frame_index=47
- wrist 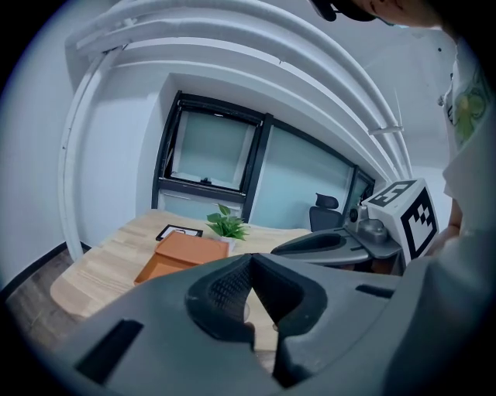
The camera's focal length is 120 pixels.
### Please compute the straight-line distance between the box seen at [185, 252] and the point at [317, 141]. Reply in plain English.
About 1695 mm apart.

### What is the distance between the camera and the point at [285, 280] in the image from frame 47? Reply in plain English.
It's about 62 mm away.

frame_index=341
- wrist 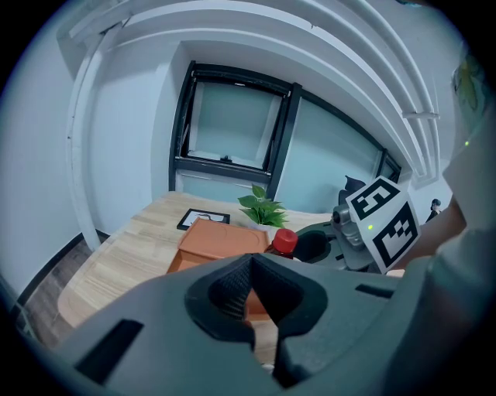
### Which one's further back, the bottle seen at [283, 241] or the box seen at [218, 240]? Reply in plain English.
It's the box.

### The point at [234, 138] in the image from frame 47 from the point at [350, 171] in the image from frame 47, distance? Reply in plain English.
It's about 1924 mm.

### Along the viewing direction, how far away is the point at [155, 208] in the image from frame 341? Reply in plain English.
Close to 481 mm.

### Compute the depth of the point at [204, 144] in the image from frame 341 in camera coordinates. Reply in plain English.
The camera is 1072 mm from the point at [204, 144] in the image from frame 341.

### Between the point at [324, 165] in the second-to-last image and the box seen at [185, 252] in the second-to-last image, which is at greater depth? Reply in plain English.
My answer is the point at [324, 165] in the second-to-last image.

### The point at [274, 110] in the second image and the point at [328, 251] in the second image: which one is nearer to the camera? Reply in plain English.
The closer one is the point at [328, 251] in the second image.

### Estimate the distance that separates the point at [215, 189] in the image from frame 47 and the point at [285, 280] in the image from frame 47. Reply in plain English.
I get 1128 mm.

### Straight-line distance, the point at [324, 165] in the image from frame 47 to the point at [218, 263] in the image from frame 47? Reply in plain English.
~1807 mm

